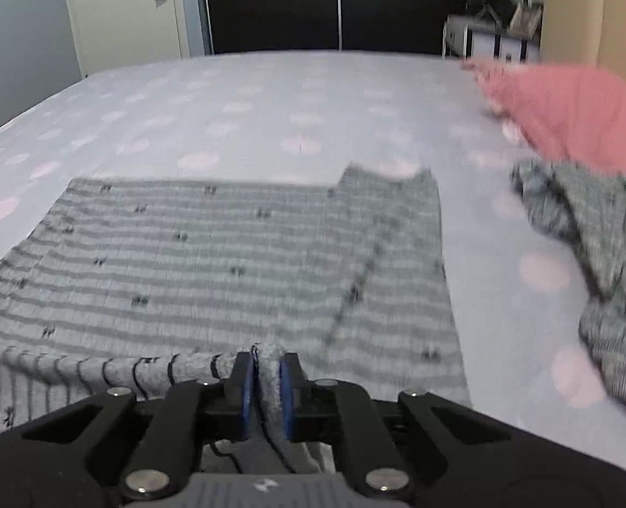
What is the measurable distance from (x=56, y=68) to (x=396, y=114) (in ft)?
7.902

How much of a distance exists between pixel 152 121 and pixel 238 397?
906 mm

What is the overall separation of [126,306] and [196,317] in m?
0.080

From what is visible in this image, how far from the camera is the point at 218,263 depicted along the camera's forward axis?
444mm

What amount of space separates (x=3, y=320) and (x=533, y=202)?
70.1 cm

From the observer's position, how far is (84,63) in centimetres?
231.9

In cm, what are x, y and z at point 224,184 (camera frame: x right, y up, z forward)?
(-12.9, 10.4, 59.0)

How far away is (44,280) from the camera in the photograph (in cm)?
41.1

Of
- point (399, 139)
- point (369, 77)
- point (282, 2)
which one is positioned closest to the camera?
point (399, 139)

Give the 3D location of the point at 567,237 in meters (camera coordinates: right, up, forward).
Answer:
(0.349, 0.024, 0.480)

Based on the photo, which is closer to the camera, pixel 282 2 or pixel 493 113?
pixel 493 113

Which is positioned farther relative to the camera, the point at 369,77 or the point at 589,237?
the point at 369,77

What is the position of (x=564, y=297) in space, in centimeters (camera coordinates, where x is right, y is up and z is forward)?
(28.8, -4.7, 40.3)

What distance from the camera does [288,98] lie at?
94.7 cm

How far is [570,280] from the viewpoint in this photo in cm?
42.5

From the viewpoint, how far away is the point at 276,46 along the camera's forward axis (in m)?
2.264

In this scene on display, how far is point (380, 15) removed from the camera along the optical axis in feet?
6.766

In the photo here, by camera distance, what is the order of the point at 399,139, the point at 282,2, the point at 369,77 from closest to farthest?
the point at 399,139 < the point at 369,77 < the point at 282,2

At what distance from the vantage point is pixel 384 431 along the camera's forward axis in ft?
0.242

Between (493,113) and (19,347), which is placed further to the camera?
(493,113)

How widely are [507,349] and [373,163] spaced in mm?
390

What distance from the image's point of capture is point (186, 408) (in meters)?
0.079

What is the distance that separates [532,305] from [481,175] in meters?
0.297
